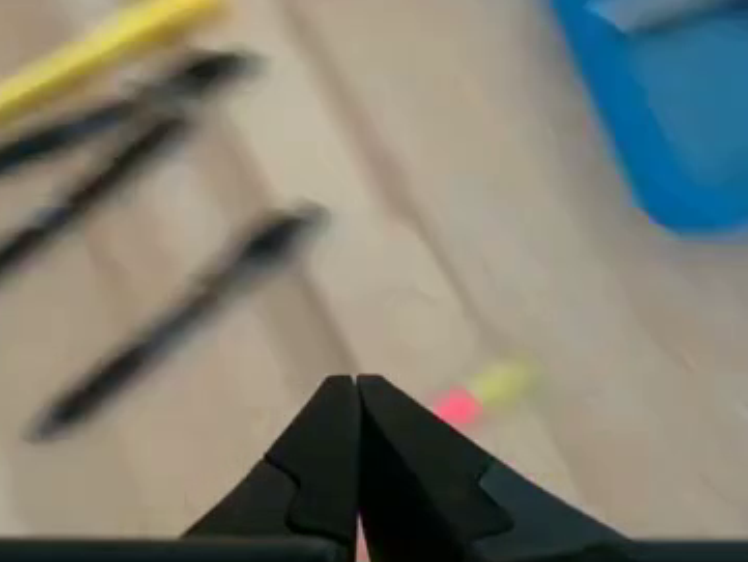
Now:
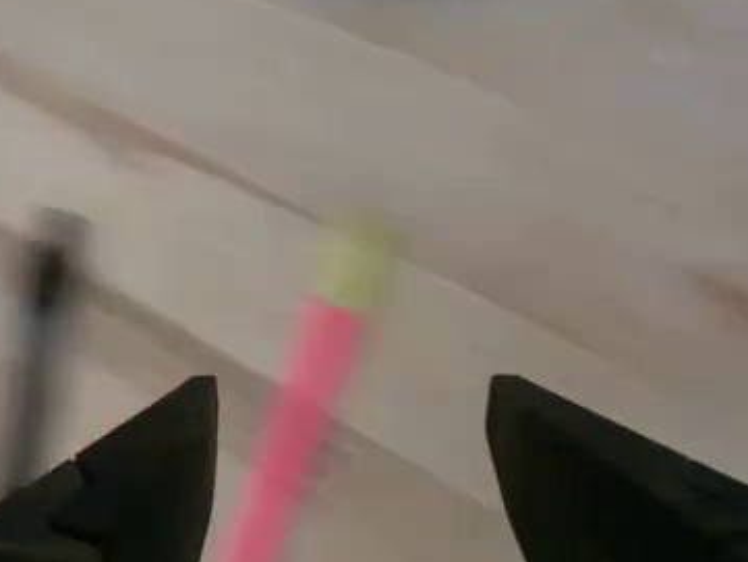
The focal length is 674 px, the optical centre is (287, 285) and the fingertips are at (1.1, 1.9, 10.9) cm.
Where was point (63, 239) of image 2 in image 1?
[300, 222]
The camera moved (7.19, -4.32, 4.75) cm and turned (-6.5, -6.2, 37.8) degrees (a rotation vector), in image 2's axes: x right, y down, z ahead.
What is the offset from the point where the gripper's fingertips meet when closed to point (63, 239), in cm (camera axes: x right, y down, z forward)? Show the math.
In image 1: (300, 222)
Lens distortion: small
Without the rotation = (300, 222) rotated by (6.5, 6.2, -37.8) degrees = (302, 131)
Shift in x = 302 - 63 = 239 px
Pixels from centre = 302 - 287 = 15 px
Depth = (focal length * move right - pixels from centre * move ahead) / shift = (674 * 7.19 - 15 * 4.75) / 239 = (4846.06 - 71.25) / 239 = 4774.81 / 239 = 20.0 cm
Right of the camera = (x - centre x) * depth / focal length = (63 - 287) * 20.0 / 674 = -6.6 cm
Down from the camera = (y - centre y) * depth / focal length = (239 - 285) * 20.0 / 674 = -1.4 cm
Offset = (right, down, depth) - fingertips = (-6.6, -1.4, 20.0) - (1.1, 1.9, 10.9) = (-7.7, -3.3, 9.1) cm
If I closed now, would that point be between the fingertips? no
